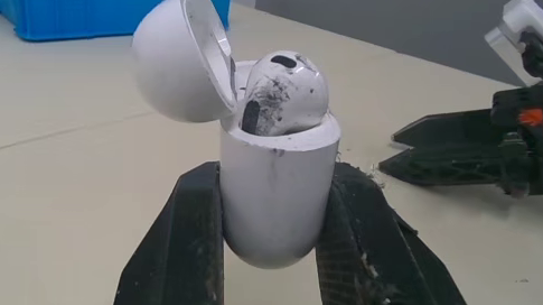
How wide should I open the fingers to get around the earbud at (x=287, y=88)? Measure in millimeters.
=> It's about 14 mm across.
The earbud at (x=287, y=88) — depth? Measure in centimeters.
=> Around 7.2 cm.
